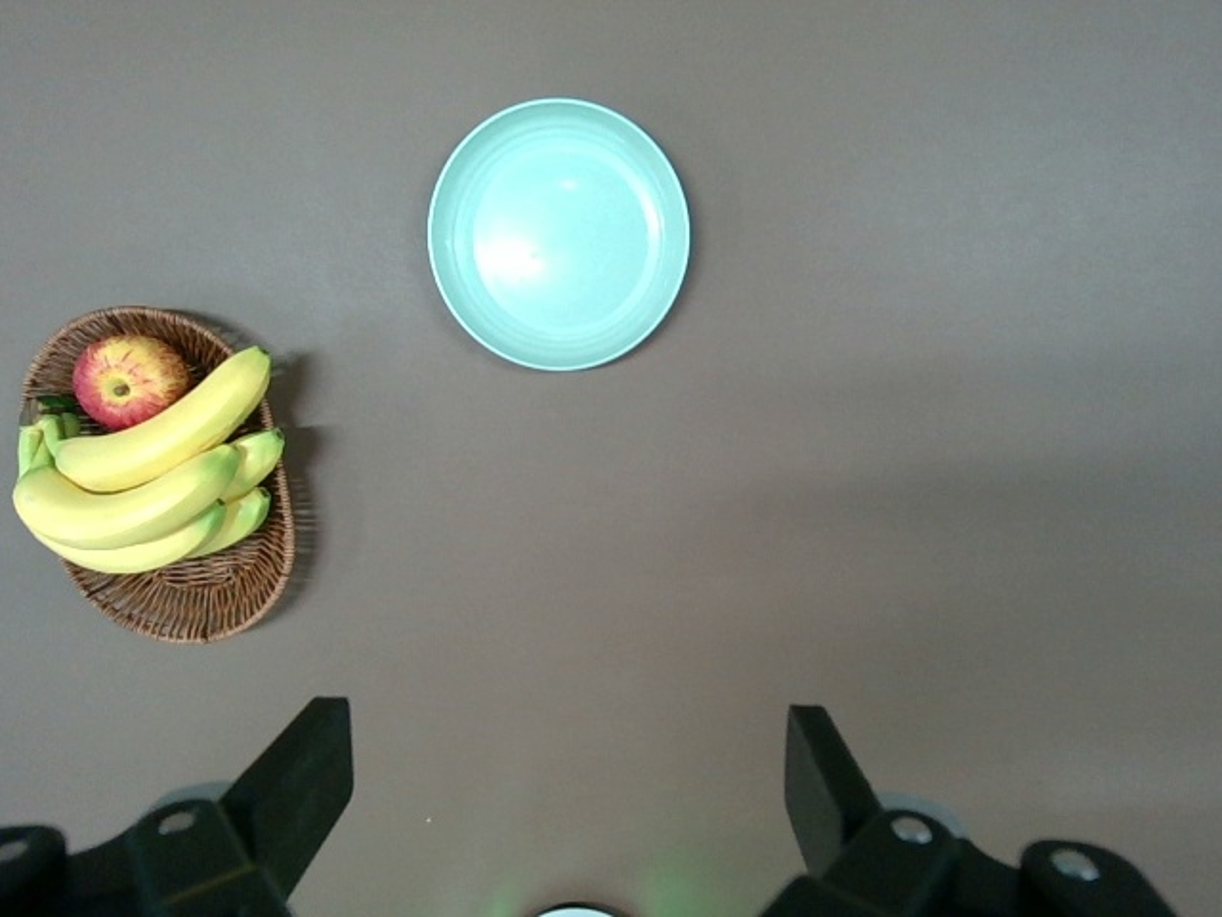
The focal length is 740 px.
estimated width of the plate seen at (x=560, y=234) ... 19.9 cm.
distance camera to the plate seen at (x=560, y=234) ... 57.7 cm.
